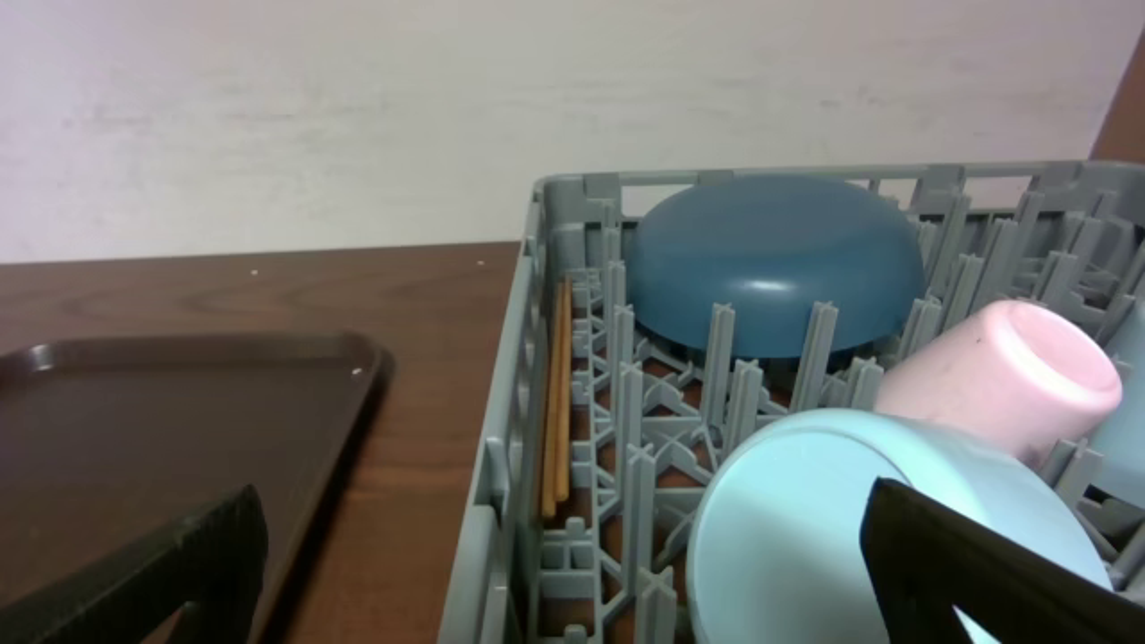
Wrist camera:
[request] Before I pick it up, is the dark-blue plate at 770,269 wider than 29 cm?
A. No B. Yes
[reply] A
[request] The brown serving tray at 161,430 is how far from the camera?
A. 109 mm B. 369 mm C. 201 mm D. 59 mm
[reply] B
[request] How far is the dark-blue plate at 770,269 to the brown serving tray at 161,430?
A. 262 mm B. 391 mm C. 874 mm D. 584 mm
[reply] B
